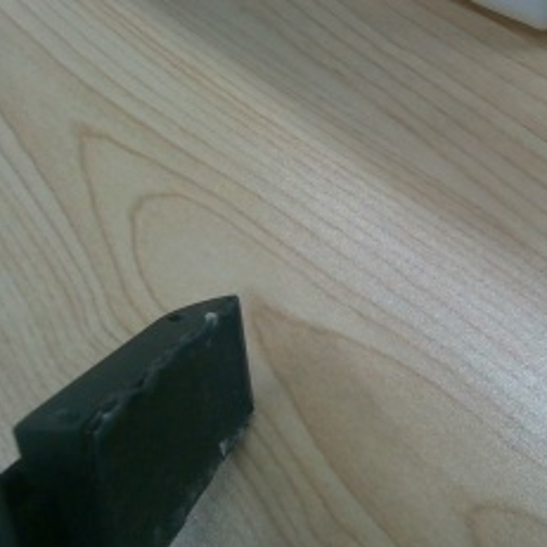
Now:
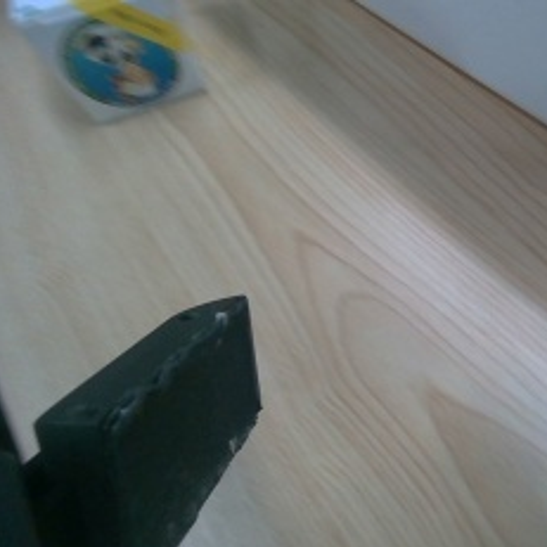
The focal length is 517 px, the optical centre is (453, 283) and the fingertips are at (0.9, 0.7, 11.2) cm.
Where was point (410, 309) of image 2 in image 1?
[233, 205]
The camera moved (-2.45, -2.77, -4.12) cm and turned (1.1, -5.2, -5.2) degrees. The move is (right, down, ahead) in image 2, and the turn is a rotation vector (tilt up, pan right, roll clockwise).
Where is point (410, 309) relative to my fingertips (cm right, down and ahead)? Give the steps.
Same point in image 1: (233, 205)
Lens distortion: small
With the camera's turn undone = (233, 205) rotated by (-1.1, 5.2, 5.2) degrees = (294, 201)
Parallax in x = 294 - 410 = -116 px
Pixels from centre = 294 - 453 = -159 px
Depth = (focal length × move right - pixels from centre × move ahead) / parallax = (517 × (-2.45) - (-159) × (-4.12)) / (-116) = (-1266.65 - 655.08) / (-116) = -1921.73 / (-116) = 16.6 cm
Right of the camera = (x - centre x) × depth / focal length = (410 - 453) × 16.6 / 517 = -1.4 cm
Down from the camera = (y - centre y) × depth / focal length = (309 - 283) × 16.6 / 517 = 0.8 cm
Offset = (right, down, depth) - fingertips = (-1.4, 0.8, 16.6) - (0.9, 0.7, 11.2) = (-2.3, 0.1, 5.4) cm
Would the fingertips close on that exact spot? no
